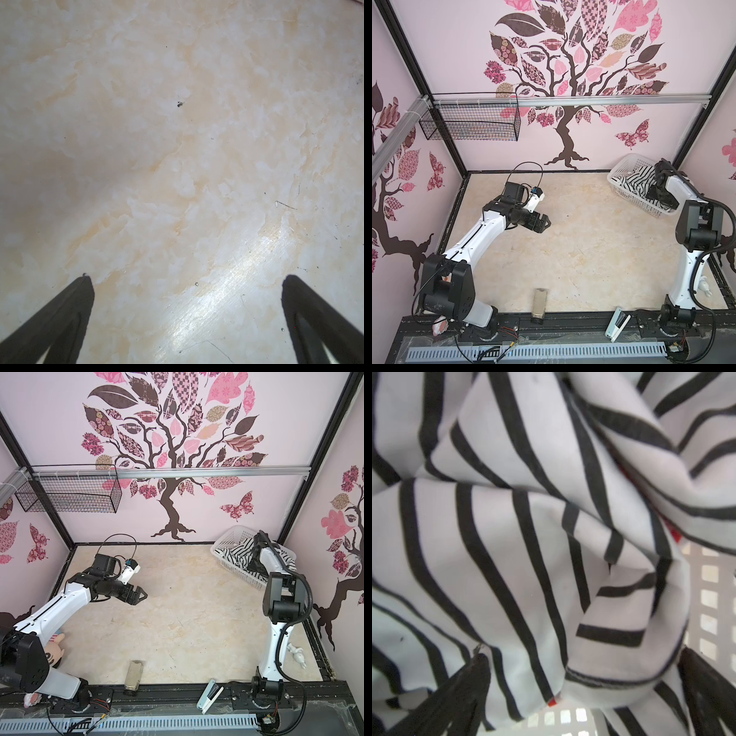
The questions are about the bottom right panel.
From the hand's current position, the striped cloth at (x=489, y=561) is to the left.
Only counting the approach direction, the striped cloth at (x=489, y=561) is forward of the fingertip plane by 0.6 centimetres.
